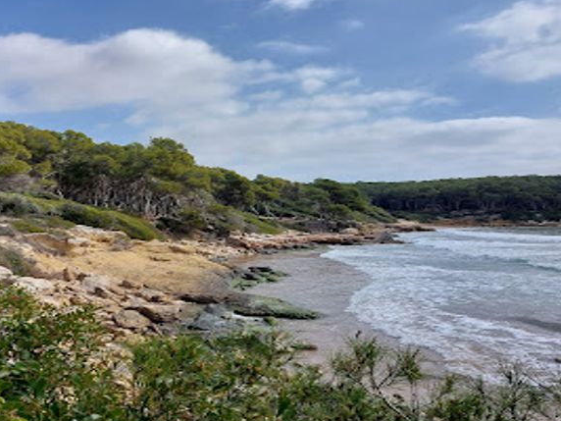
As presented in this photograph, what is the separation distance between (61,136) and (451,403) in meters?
51.7

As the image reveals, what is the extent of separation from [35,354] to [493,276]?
25.0 m

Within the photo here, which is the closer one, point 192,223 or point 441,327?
point 441,327

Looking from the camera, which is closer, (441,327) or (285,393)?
(285,393)

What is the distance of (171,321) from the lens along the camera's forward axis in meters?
12.6

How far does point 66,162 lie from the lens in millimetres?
43204

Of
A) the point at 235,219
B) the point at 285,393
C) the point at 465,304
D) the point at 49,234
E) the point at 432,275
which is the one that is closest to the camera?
the point at 285,393

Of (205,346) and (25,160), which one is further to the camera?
(25,160)

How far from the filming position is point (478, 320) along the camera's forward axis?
14.7 m

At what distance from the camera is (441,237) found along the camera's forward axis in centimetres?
6035

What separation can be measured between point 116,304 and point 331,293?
8.95 metres

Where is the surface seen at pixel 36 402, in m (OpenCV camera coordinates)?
(-1.10, 0.87, 2.00)

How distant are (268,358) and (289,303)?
13028 millimetres

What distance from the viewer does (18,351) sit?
2.73 meters

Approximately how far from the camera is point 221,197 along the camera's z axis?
223ft

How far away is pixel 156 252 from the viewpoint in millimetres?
25400

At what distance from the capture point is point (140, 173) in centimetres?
4220

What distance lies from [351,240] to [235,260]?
23.0m

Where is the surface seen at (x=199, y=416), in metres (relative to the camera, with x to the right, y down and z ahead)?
(-0.45, 1.13, 2.54)

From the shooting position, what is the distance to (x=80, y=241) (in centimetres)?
2215

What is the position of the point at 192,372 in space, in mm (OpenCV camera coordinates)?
(-516, 944, 2694)

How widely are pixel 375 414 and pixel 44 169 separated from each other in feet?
132

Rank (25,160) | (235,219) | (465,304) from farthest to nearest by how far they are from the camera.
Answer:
(235,219) > (25,160) > (465,304)
